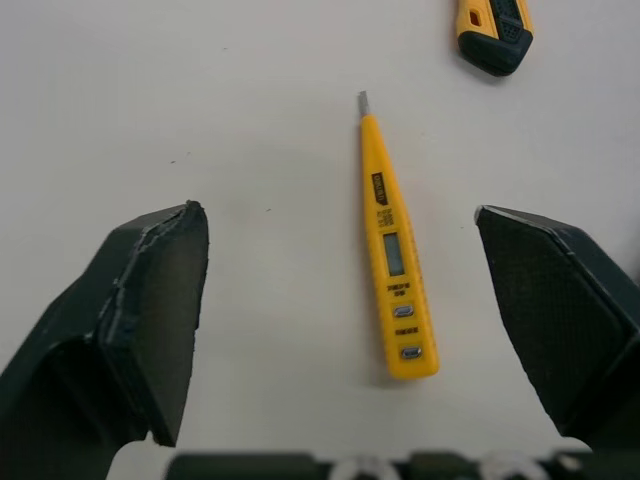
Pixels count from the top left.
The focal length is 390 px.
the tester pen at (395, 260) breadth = 1.6 centimeters
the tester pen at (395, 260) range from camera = 14.2 centimeters
